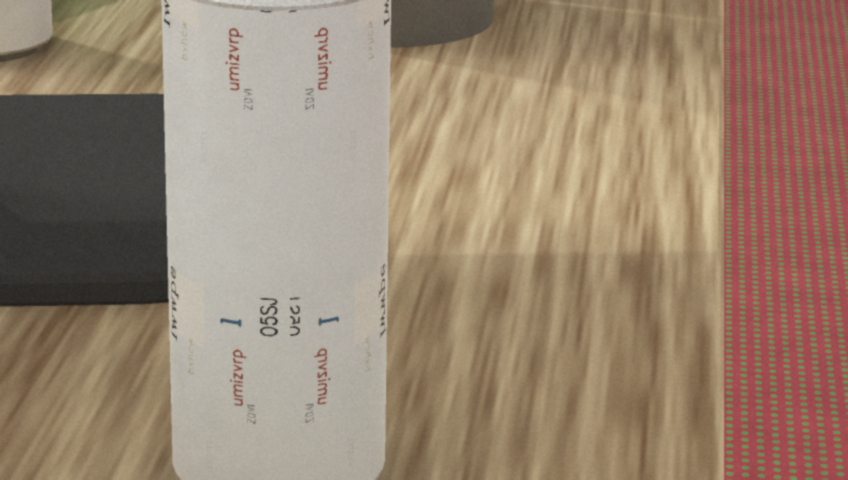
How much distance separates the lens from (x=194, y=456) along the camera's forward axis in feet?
1.895

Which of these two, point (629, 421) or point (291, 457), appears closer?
point (291, 457)

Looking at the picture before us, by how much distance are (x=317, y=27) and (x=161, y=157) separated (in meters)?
0.264

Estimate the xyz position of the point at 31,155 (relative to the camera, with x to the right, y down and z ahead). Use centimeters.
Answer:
(-12.9, -2.8, 78.6)

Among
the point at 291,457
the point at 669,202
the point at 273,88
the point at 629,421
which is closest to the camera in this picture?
the point at 273,88

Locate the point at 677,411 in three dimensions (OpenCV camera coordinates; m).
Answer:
(0.068, 0.046, 0.638)

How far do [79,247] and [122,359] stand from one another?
61mm

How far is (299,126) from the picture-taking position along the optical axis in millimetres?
538

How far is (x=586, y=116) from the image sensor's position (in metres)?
0.864

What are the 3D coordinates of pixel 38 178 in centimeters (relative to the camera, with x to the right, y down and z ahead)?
(-12.4, -2.0, 76.6)

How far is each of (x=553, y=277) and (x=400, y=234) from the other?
0.188ft

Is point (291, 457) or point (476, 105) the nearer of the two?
point (291, 457)

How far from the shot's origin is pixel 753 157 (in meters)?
3.281

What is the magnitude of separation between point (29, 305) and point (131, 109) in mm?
151

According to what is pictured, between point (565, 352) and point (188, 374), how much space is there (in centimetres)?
14.0

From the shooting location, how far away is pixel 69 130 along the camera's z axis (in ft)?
2.656

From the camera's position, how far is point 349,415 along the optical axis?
1.877 ft

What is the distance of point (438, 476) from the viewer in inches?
23.65

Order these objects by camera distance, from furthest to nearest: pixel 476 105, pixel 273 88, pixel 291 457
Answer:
1. pixel 476 105
2. pixel 291 457
3. pixel 273 88

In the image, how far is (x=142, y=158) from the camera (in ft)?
2.576

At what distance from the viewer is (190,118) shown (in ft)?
1.787

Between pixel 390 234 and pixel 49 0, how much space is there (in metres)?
0.234

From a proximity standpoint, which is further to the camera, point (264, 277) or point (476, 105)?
point (476, 105)
